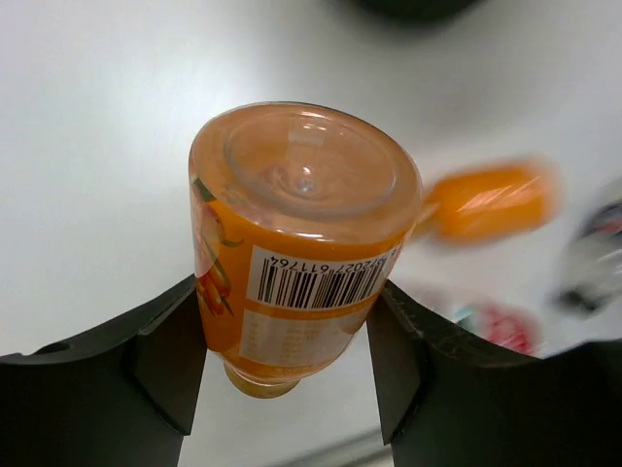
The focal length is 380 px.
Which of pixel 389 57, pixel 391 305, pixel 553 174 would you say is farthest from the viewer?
pixel 553 174

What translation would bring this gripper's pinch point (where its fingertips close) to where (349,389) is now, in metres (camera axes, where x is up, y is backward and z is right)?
(-0.122, -0.198, 0.047)

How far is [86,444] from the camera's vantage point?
5.4cm

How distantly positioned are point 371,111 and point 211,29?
146 mm

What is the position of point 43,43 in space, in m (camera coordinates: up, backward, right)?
(0.144, -0.280, -0.193)

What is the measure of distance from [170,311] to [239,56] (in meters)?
0.263

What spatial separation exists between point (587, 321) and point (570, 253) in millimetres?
76

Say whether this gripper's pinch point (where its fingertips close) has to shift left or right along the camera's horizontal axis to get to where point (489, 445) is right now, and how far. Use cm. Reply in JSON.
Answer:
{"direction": "right", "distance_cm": 2.3}

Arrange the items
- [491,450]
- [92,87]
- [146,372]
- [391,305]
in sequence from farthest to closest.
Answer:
[92,87] → [391,305] → [146,372] → [491,450]

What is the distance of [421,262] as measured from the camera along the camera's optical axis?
0.349 m

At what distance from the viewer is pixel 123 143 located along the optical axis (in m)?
0.296

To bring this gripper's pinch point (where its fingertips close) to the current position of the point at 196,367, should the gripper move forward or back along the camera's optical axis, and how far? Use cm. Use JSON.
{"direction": "back", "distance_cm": 5.6}

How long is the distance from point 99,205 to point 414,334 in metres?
0.286

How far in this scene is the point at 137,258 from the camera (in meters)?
0.306

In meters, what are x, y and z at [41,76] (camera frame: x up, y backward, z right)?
(0.120, -0.282, -0.196)

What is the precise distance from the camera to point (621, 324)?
39.7 centimetres

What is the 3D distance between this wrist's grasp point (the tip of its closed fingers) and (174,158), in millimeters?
199

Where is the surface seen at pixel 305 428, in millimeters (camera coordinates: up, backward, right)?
(-174, -345, 2)

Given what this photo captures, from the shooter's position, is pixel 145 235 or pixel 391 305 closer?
pixel 391 305

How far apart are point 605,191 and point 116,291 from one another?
46.7cm

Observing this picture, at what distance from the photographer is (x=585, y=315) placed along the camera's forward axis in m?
0.388

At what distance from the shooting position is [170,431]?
77 millimetres

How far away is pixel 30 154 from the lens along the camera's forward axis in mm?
286

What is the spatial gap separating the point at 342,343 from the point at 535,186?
9.96 inches

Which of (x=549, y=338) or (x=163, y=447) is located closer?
(x=163, y=447)

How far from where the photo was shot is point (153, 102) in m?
0.297

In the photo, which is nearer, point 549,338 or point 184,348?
point 184,348
